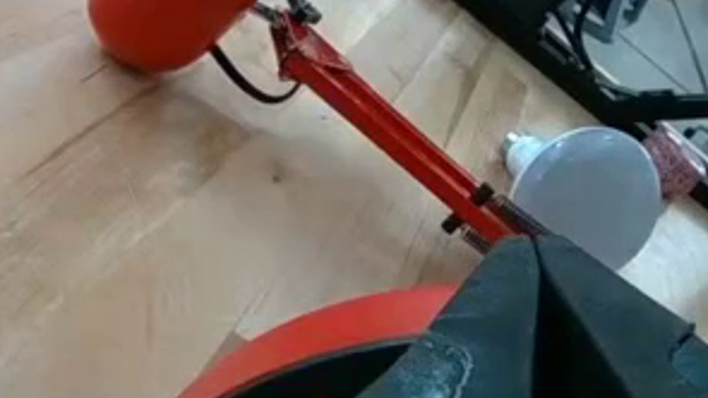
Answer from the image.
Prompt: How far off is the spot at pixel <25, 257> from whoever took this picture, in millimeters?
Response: Approximately 265 mm.

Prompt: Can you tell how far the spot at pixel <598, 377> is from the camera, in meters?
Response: Its depth is about 0.072 m.

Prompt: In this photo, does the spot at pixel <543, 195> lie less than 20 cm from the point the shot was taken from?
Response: No

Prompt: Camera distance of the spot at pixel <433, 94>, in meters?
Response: Roughly 0.538 m.

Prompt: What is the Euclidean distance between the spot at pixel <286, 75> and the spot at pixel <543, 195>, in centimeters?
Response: Just about 14.6 cm.

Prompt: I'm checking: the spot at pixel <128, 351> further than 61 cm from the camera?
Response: No

